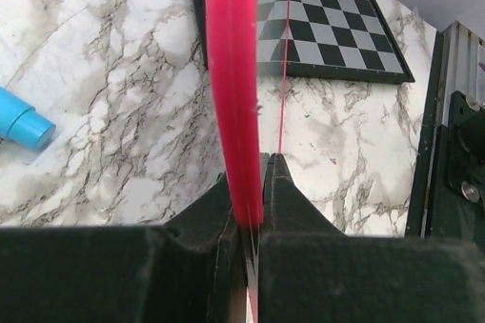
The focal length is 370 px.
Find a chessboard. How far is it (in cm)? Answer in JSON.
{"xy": [335, 36], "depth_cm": 51.3}
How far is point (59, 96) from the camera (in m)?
0.323
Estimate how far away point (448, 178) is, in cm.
48.4
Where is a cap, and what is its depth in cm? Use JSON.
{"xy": [30, 131], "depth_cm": 27.6}
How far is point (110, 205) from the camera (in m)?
0.296
